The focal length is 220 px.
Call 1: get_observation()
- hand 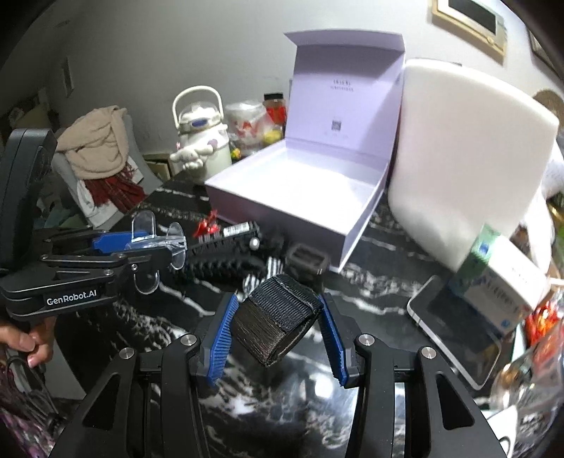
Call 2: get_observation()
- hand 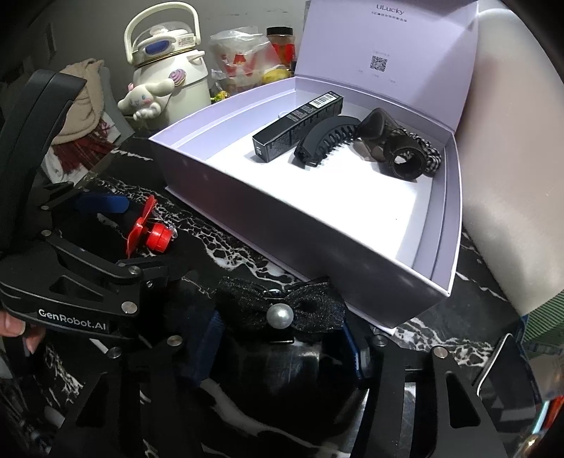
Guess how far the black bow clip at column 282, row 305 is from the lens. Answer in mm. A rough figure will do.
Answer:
90 millimetres
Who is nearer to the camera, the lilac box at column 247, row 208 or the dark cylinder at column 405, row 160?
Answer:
The lilac box
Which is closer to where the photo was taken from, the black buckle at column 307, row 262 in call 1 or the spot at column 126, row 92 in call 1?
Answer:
The black buckle at column 307, row 262 in call 1
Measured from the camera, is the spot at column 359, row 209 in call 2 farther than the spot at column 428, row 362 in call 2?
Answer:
Yes
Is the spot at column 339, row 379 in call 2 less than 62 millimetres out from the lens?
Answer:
No
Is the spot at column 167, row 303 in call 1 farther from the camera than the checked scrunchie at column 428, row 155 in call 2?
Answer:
Yes
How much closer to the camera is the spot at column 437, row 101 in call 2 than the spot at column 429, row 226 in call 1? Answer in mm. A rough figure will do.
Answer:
86 millimetres
